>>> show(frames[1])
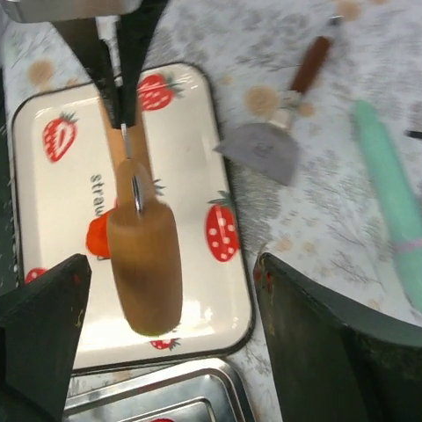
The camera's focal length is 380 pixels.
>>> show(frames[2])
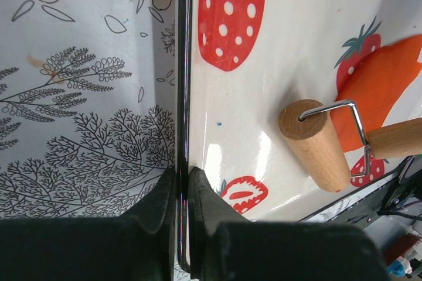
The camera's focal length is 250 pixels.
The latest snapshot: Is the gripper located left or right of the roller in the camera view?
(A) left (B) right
(A) left
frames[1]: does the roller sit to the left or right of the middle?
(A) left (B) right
(A) left
